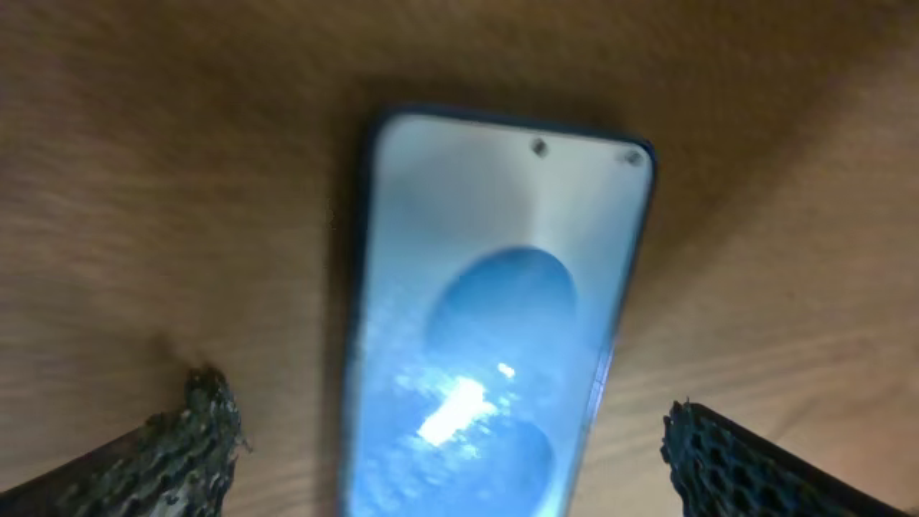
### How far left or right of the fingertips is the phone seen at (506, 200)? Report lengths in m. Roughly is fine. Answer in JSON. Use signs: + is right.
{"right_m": 0.01}

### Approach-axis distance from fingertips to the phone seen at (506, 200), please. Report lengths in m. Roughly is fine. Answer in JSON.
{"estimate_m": 0.03}

